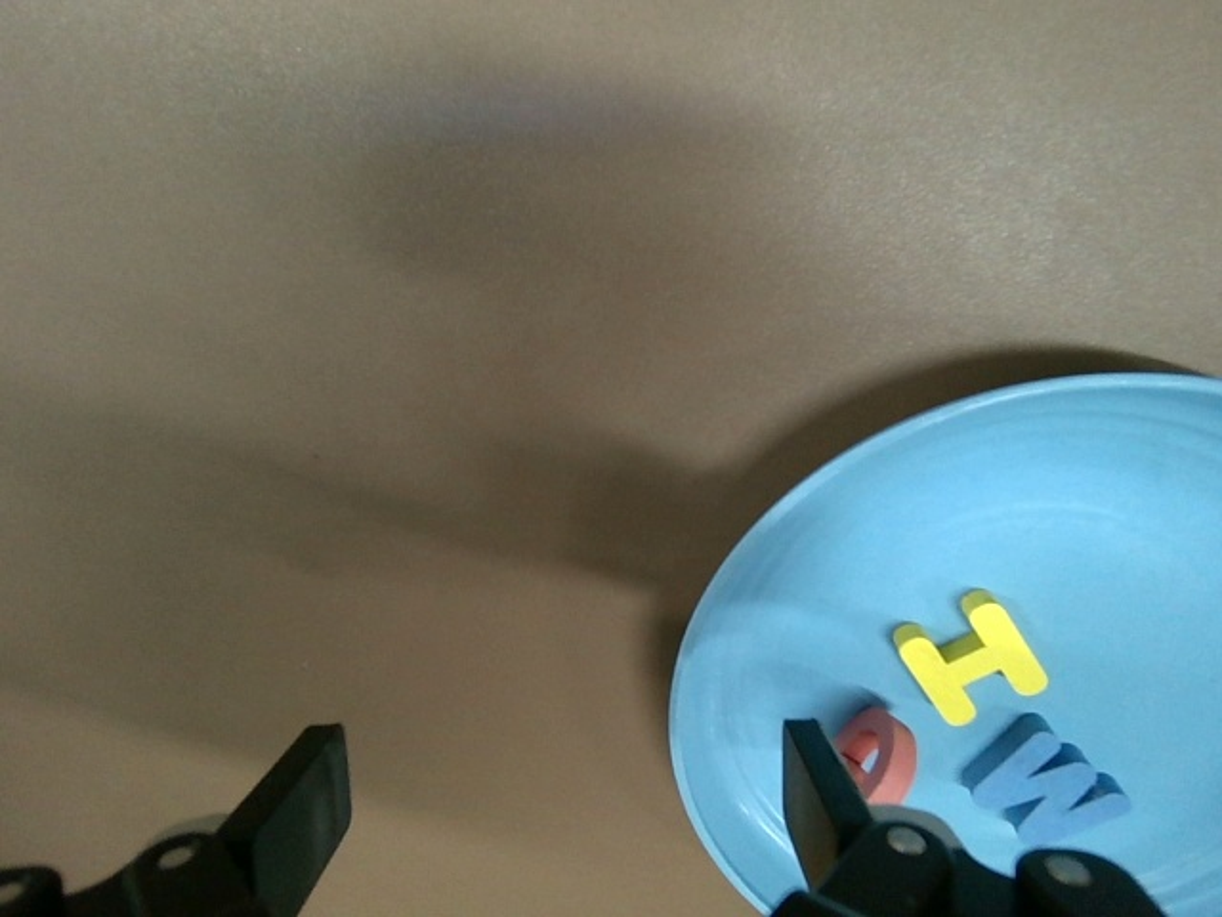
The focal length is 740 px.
The small blue foam letter located at (1041, 782) — how wide is it in reality? (Unit: millimeters)
Around 37 millimeters across.
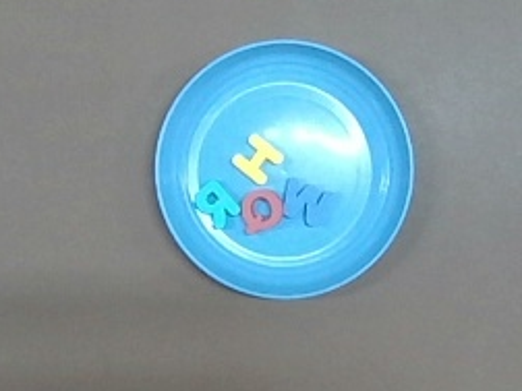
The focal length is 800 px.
The blue plate located at (282, 149) — how wide is it in reality? (Unit: millimeters)
Around 197 millimeters across.
